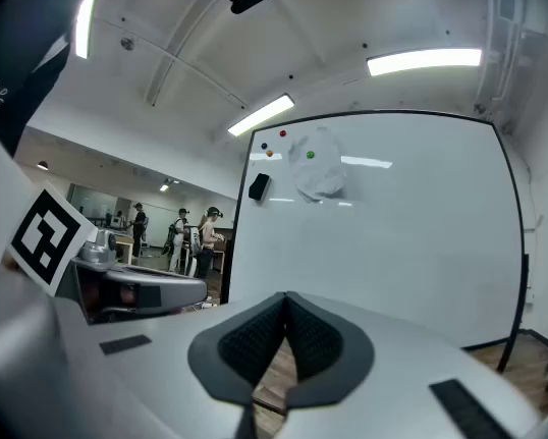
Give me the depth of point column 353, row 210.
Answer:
approximately 48.4 centimetres
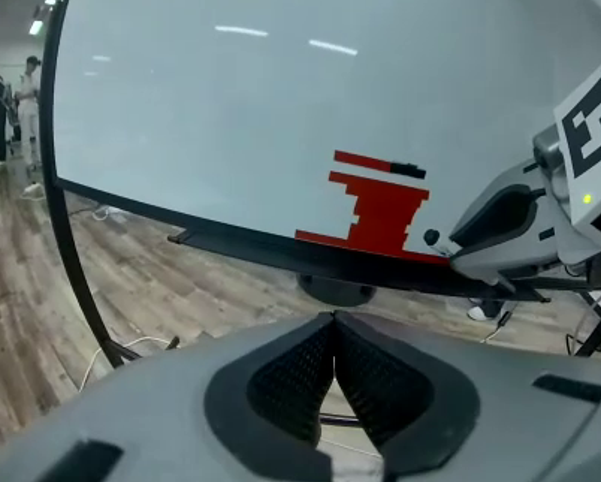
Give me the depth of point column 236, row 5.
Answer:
approximately 15.0 centimetres
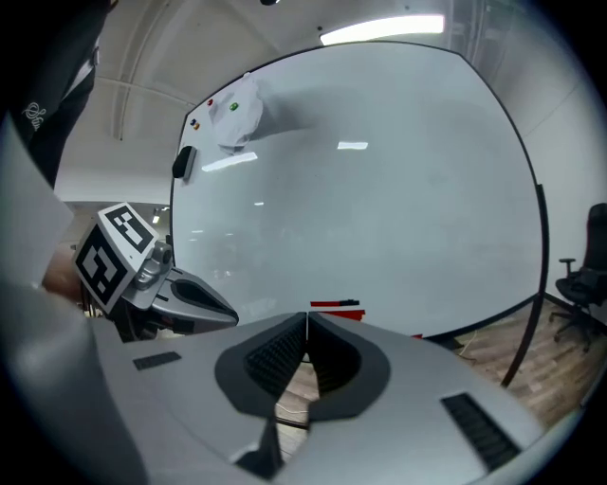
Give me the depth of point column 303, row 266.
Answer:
approximately 27.5 centimetres
